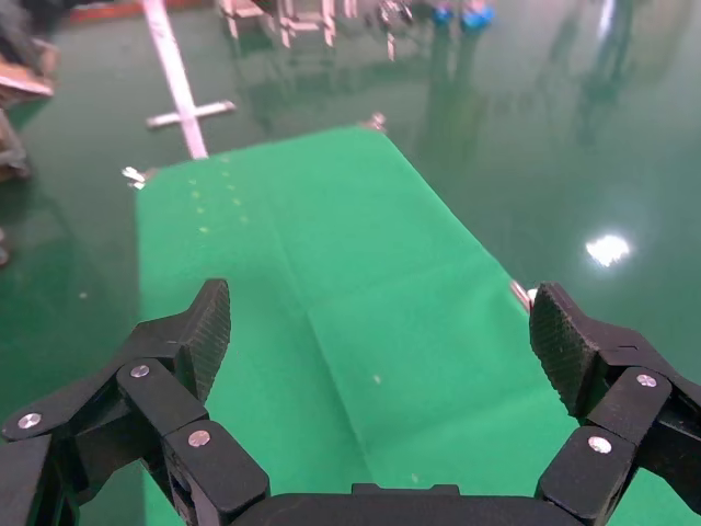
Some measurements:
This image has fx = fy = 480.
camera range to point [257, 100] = 2863 mm
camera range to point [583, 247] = 1659 mm
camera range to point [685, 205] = 1727 mm
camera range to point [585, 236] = 1699 mm
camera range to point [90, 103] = 3008 mm
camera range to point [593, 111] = 2266 mm
